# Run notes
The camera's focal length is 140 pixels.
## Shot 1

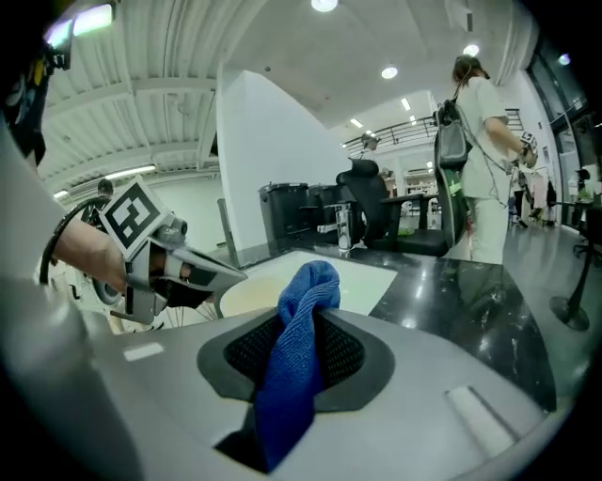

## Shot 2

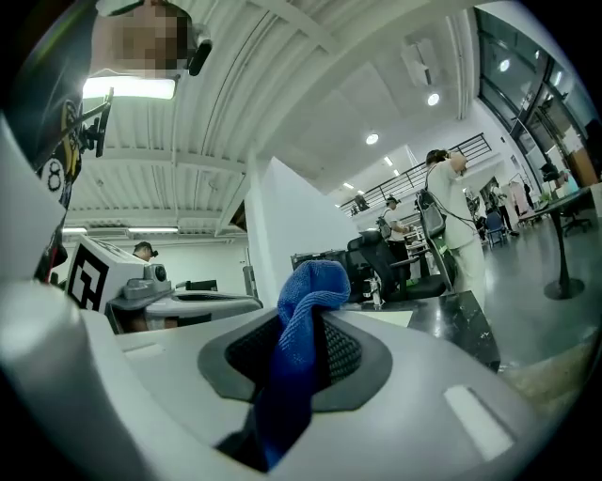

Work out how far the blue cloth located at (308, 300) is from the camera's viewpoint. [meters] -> Approximately 0.09 m
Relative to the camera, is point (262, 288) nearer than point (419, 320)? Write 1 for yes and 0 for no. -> 0
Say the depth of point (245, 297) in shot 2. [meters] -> Approximately 0.14 m
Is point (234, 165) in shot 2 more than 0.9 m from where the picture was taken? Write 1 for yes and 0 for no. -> 1
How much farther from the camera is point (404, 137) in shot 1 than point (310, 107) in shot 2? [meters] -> 2.81 m
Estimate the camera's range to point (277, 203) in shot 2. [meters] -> Approximately 1.59 m
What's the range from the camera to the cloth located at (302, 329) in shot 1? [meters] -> Approximately 0.08 m
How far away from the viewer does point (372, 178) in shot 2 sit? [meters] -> Approximately 6.12 m
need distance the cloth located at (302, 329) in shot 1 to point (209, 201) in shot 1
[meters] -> Approximately 4.82 m
